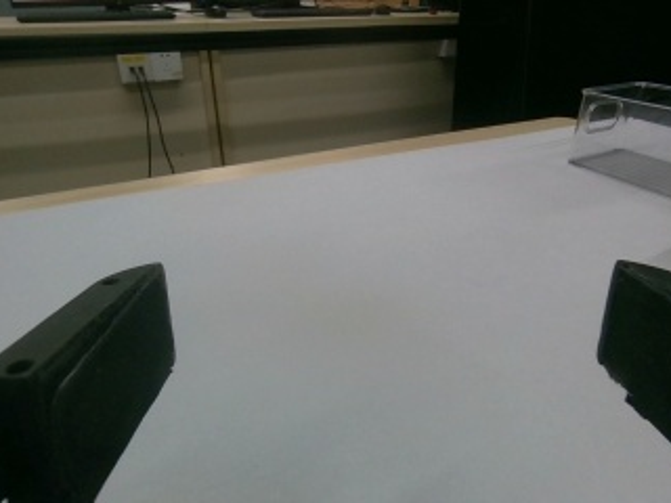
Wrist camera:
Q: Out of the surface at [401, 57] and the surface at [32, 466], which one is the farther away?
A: the surface at [401, 57]
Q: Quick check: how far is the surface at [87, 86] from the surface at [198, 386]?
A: 51.7 inches
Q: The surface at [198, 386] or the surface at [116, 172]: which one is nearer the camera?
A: the surface at [198, 386]
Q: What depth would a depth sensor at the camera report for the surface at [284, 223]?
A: 13.9 inches
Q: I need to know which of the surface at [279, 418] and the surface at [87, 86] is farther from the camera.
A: the surface at [87, 86]
